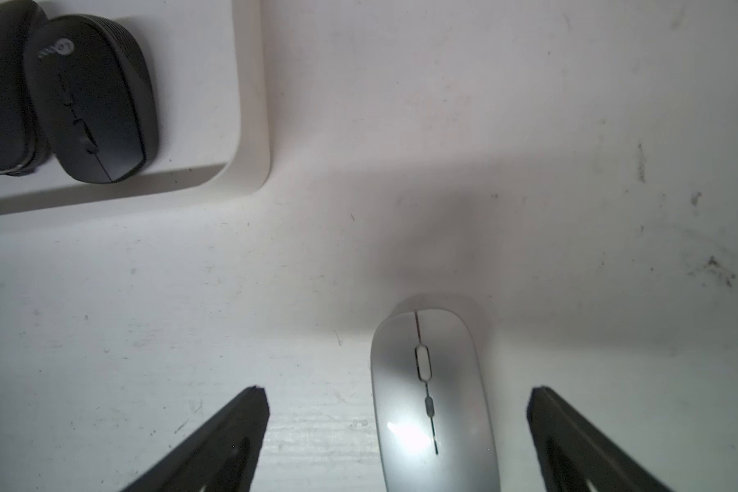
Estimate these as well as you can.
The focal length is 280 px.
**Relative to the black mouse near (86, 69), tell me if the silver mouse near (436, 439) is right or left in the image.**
right

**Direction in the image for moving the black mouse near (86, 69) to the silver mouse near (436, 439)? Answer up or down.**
down

